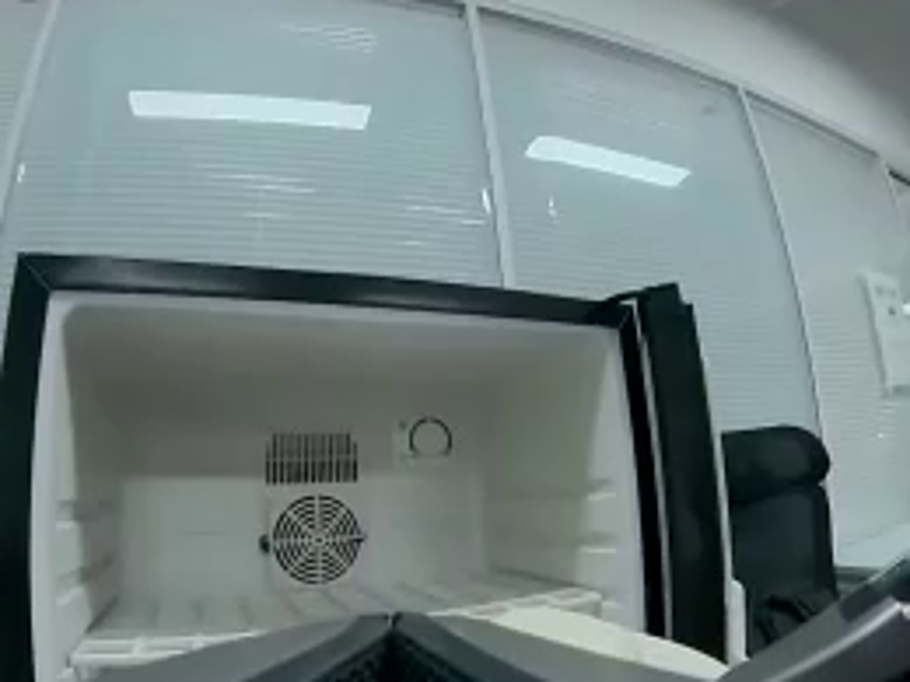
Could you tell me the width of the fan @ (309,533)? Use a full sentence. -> The width across the fan @ (309,533) works out to 8.1 cm.
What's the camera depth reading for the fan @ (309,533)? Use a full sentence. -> Along the camera's viewing axis, the fan @ (309,533) is 44.1 cm out.
